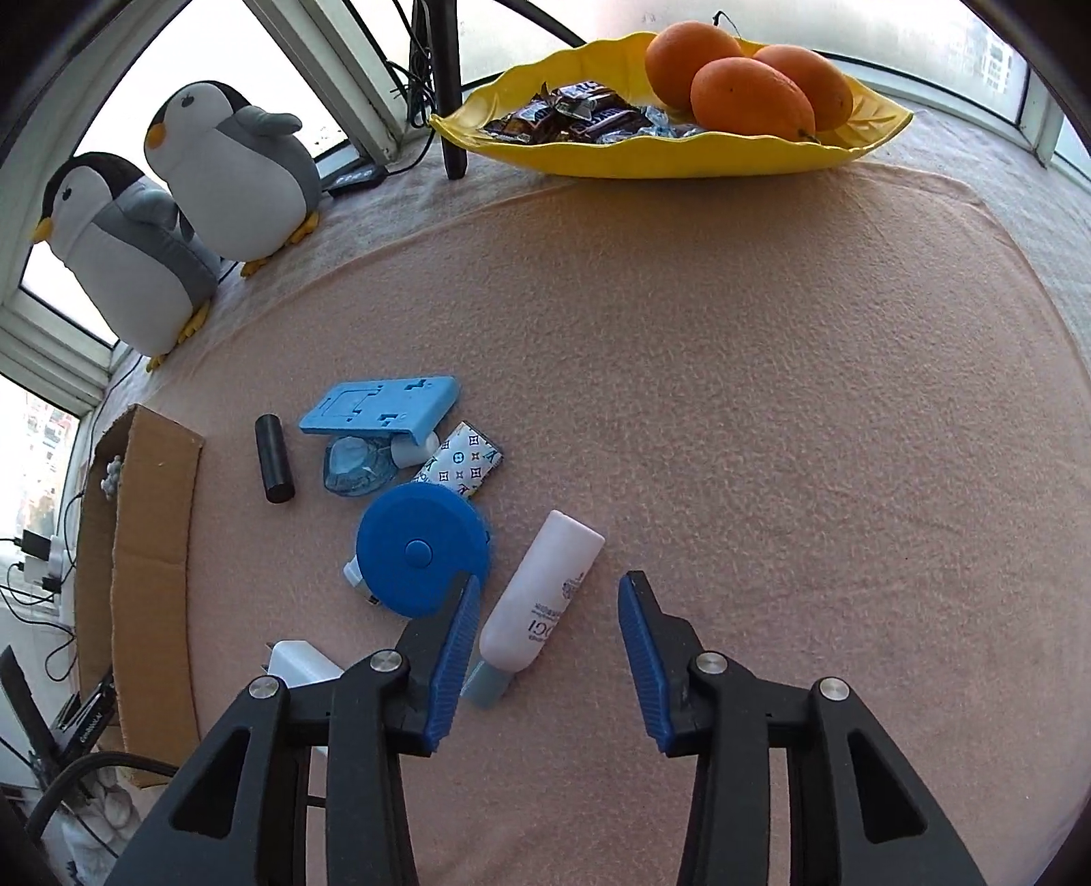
The real width of the white tube @ <562, 552> is roughly 2.0 centimeters.
Checking the white tube @ <562, 552> against the blue case @ <380, 407>, the farther from the camera turns out to be the blue case.
